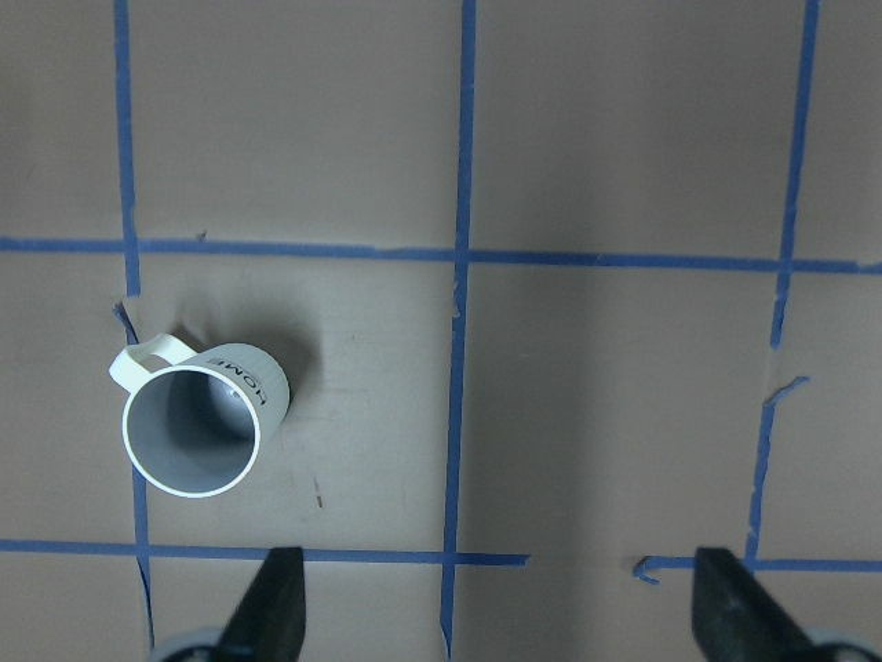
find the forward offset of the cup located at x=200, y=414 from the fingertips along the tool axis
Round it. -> Something like 26 centimetres.
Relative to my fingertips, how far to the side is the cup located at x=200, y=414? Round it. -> About 18 centimetres left, I think.
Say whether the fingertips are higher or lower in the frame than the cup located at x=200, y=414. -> In the frame, the fingertips appear lower than the cup located at x=200, y=414.
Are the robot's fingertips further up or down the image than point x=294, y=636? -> In the image, the robot's fingertips appear further up.
